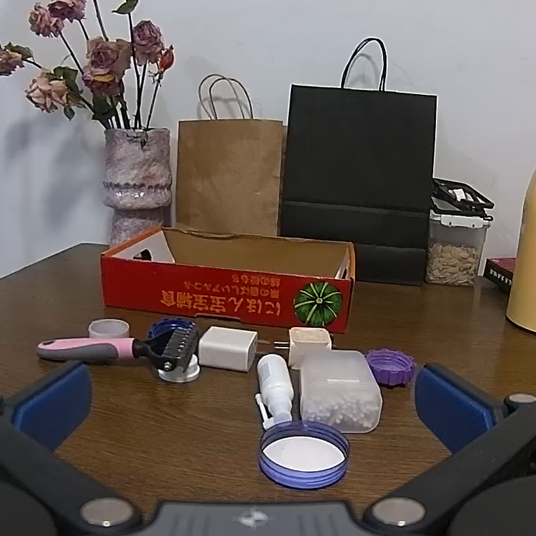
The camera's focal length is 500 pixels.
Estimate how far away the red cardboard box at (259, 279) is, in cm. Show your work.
True size ≈ 32.3 cm
Endpoints: (101, 263), (352, 289)
Size in pixels = √((352 − 101)² + (289 − 263)²) = 252 px
Distance = focal length × true size ÷ size in pixels = 500 × 32.3 ÷ 252 = 64.1 cm
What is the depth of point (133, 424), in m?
0.38
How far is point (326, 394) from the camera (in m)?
0.39
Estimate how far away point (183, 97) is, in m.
0.94
